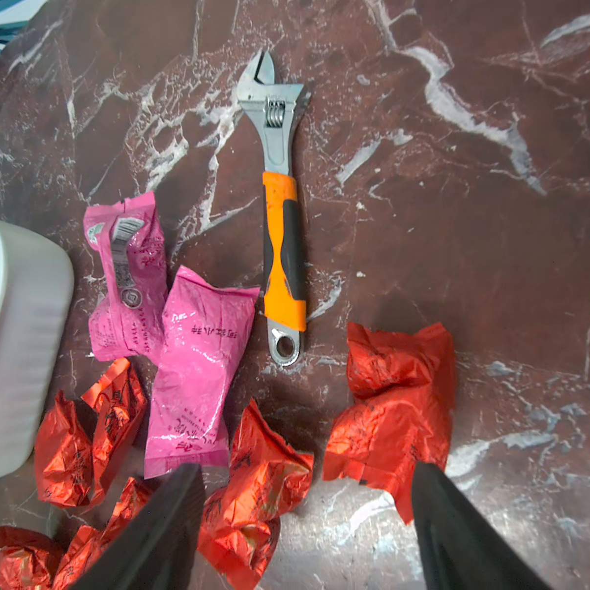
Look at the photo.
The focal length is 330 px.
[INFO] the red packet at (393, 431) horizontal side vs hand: right
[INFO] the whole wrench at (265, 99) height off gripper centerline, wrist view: up: 9.6 centimeters
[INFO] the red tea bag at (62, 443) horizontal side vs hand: left
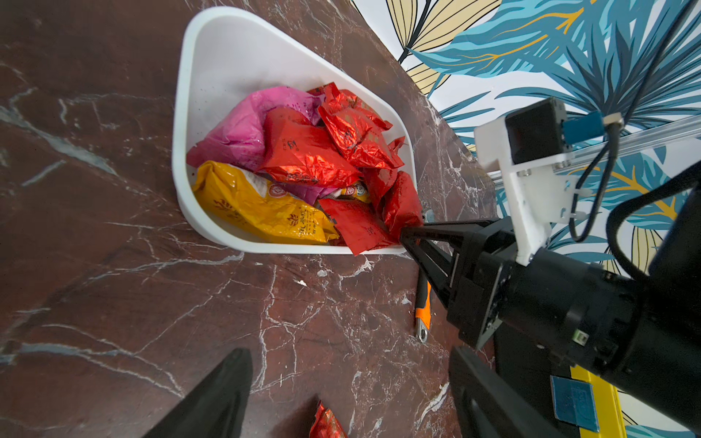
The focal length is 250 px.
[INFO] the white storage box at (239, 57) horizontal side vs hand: left
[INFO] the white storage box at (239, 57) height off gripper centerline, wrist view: up: 10.7 centimeters
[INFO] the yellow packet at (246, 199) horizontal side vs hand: left
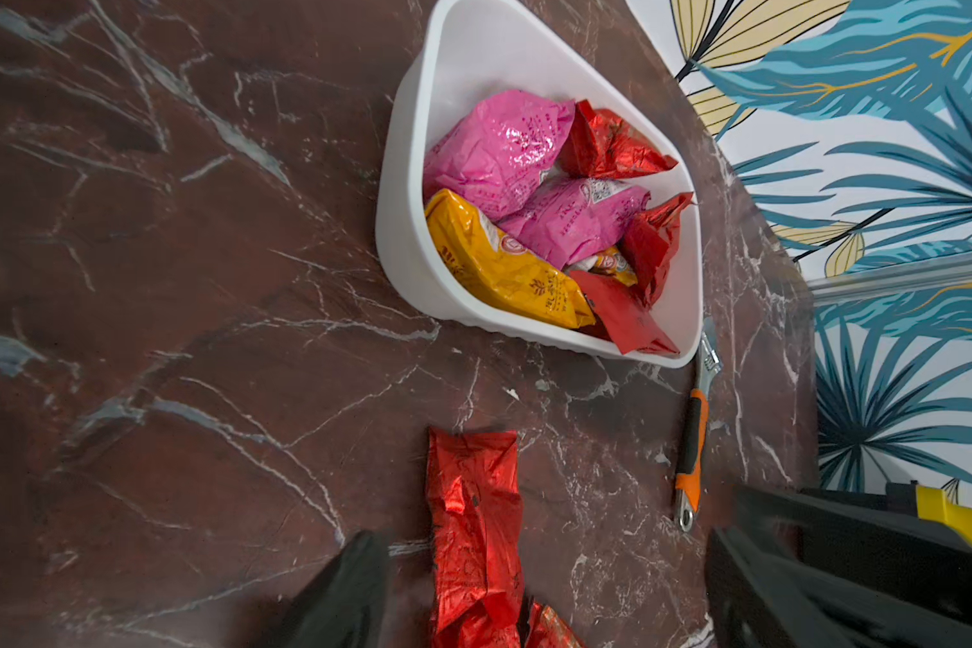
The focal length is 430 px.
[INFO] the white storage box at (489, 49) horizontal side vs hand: left
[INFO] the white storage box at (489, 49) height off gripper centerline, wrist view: up: 9.8 centimeters
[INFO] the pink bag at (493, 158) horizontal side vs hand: left
